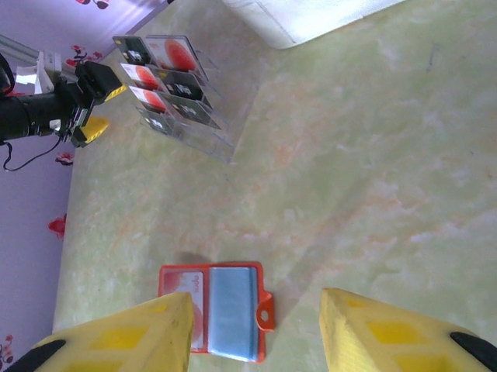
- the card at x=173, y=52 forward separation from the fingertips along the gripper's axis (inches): 12
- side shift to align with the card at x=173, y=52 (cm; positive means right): -9
